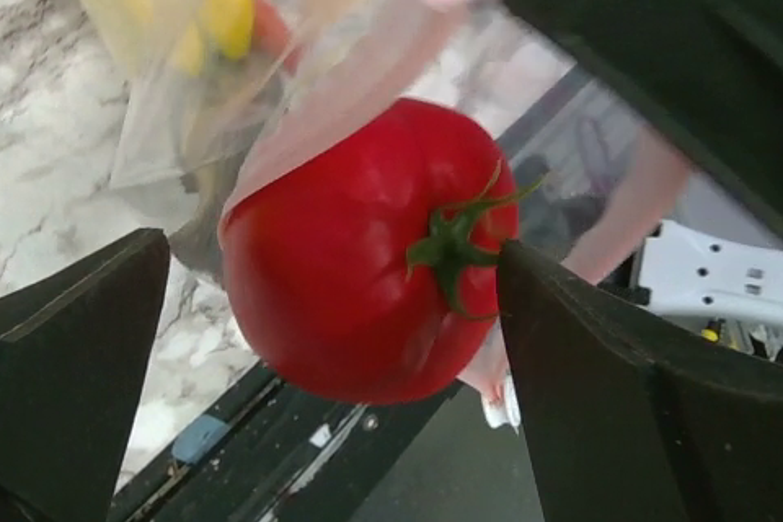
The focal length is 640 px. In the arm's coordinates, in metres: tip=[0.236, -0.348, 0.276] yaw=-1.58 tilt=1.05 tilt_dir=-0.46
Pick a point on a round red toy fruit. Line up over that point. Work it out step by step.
Round red toy fruit: at (358, 266)
Spot straight below the gripper: (326, 254)
Gap right in the picture ≈ 0.003 m
Gap up in the picture ≈ -0.003 m
Picture right, in the arm's axes = (cos(yaw), sin(yaw)) = (cos(-1.58), sin(-1.58)) = (-0.009, -1.000)
Picture up, in the arm's axes = (-sin(yaw), cos(yaw)) = (1.000, -0.009)
Move = gap right × picture right + gap up × picture up = 0.003 × (-0.009, -1.000) + (-0.003) × (1.000, -0.009) = (-0.003, -0.003) m
Goal = tip + move = (0.236, -0.348) + (-0.003, -0.003) = (0.233, -0.351) m
Distance to move = √((-0.003)² + (-0.003)²) = 0.004 m
Lined up before moving (within 0.02 m)? 0.004 < 0.02, so yes
